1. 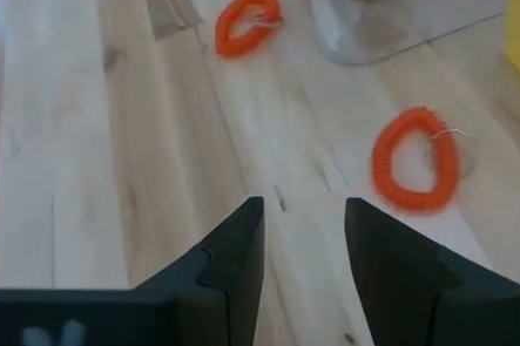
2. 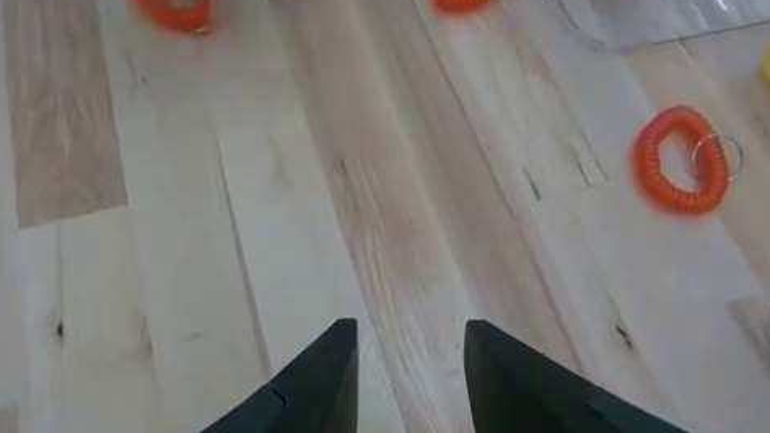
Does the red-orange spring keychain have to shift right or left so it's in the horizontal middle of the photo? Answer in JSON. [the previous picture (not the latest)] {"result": "left"}
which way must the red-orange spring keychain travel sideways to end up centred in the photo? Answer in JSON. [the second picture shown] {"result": "left"}
